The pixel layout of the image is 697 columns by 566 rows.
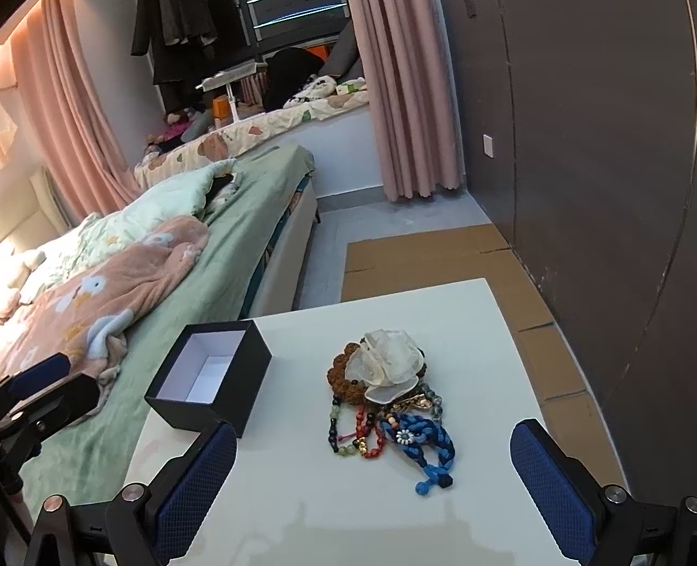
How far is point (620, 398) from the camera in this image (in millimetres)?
507

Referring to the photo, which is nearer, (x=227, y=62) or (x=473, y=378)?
(x=473, y=378)

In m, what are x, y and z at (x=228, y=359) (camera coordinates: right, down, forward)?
(-0.152, 0.093, 0.392)

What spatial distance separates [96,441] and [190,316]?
0.885 ft

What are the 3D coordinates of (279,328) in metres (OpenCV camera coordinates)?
(-0.091, 0.058, 0.424)

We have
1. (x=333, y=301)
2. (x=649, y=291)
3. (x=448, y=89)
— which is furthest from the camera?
(x=448, y=89)

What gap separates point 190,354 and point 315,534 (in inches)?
10.47

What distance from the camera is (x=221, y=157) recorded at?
169.2cm

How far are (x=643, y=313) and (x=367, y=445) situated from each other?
57.0 cm

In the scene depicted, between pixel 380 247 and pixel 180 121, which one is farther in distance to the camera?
pixel 180 121

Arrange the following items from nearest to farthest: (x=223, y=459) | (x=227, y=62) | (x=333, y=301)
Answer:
(x=223, y=459) < (x=333, y=301) < (x=227, y=62)

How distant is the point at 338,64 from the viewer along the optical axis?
160.8 centimetres

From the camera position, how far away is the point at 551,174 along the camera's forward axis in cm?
75.1

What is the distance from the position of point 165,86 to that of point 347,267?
5.993ft

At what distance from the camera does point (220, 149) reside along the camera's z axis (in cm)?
166.5

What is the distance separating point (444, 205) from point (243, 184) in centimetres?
100.8

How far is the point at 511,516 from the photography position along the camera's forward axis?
0.572 ft

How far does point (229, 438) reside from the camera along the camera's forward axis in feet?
0.32

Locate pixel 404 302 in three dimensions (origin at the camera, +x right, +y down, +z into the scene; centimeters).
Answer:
(6.8, 2.4, 40.3)

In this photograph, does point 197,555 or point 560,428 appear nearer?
point 197,555

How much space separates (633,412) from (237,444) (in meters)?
0.72

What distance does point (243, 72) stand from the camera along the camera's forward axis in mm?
1518

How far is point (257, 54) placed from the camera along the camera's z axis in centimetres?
207.3
